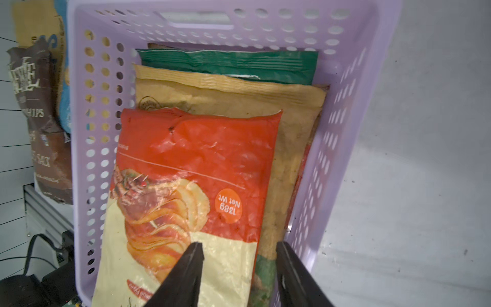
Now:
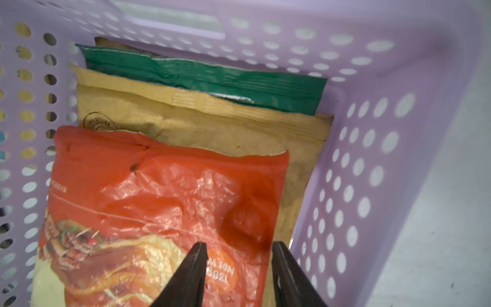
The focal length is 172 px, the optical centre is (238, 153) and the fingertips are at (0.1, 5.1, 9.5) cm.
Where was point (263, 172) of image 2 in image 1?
[261, 127]
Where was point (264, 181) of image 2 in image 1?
[262, 133]
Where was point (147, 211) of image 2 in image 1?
[179, 161]
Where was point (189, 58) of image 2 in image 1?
[212, 49]
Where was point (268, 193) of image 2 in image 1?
[264, 142]
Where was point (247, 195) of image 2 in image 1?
[249, 145]
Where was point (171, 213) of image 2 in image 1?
[196, 162]
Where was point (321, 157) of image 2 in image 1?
[320, 122]
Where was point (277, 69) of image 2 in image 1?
[279, 50]
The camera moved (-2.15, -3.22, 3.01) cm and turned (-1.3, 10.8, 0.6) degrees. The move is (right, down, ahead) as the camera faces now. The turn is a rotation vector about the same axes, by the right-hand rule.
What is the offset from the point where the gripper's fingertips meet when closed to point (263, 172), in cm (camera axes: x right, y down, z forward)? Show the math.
Same point in image 1: (261, 127)
Lens distortion: small
Corrected for the turn = (261, 127) rotated by (1.3, -10.8, -0.6) degrees = (228, 123)
Disparity in y = 123 - 172 = -49 px
Pixels from centre = 123 - 153 = -30 px
Depth = (focal length · move down - pixels from centre · move ahead) / disparity = (172 · (-3.22) - (-30) · 3.01) / (-49) = (-553.84 - (-90.3)) / (-49) = -463.54 / (-49) = 9.5 cm
Right of the camera = (x - centre x) · depth / focal length = (263 - 238) · 9.5 / 172 = 1.4 cm
Down from the camera = (y - centre y) · depth / focal length = (172 - 153) · 9.5 / 172 = 1.0 cm
From the fingertips = (right, down, depth) - fingertips = (1.4, 1.0, 9.5) - (0.1, 5.1, 9.5) = (1.3, -4.1, 0.0) cm
Between the fingers? no
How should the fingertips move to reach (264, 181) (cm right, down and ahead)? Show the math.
Same point in image 1: (262, 133)
Lens distortion: small
Corrected for the turn = (262, 133) rotated by (1.3, -10.8, -0.6) degrees = (229, 129)
Disparity in y = 129 - 181 = -52 px
Pixels from centre = 129 - 153 = -24 px
Depth = (focal length · move down - pixels from centre · move ahead) / disparity = (172 · (-3.22) - (-24) · 3.01) / (-52) = (-553.84 - (-72.24)) / (-52) = -481.6 / (-52) = 9.3 cm
Right of the camera = (x - centre x) · depth / focal length = (264 - 238) · 9.3 / 172 = 1.4 cm
Down from the camera = (y - centre y) · depth / focal length = (181 - 153) · 9.3 / 172 = 1.5 cm
From the fingertips = (right, down, depth) - fingertips = (1.4, 1.5, 9.3) - (0.1, 5.1, 9.5) = (1.3, -3.6, -0.2) cm
Between the fingers? no
